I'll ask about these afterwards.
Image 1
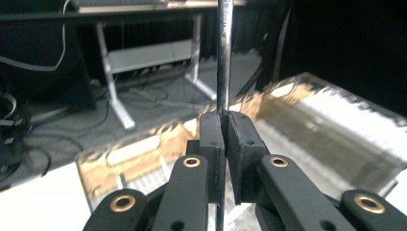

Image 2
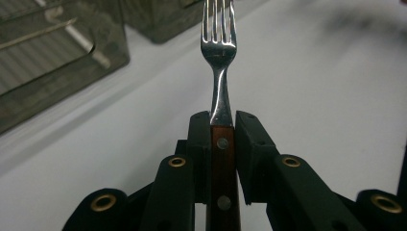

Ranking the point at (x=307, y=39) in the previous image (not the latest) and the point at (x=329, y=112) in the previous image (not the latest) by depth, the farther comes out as the point at (x=307, y=39) in the previous image (not the latest).
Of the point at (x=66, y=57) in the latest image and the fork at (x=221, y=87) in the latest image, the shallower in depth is the fork at (x=221, y=87) in the latest image.
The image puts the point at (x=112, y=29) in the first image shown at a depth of 5.1 ft.
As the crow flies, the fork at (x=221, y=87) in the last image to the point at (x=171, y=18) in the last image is 0.5 ft.
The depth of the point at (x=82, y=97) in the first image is 4.3 ft.
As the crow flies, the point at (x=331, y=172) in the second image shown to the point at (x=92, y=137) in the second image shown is 0.7 ft.
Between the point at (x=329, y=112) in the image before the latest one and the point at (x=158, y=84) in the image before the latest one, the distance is 5.2 ft.
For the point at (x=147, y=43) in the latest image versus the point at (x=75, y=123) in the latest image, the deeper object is the point at (x=147, y=43) in the latest image.
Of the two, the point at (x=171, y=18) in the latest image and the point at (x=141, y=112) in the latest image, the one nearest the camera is the point at (x=141, y=112) in the latest image.
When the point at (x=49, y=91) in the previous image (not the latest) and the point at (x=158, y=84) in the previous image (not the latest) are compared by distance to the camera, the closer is the point at (x=49, y=91) in the previous image (not the latest).
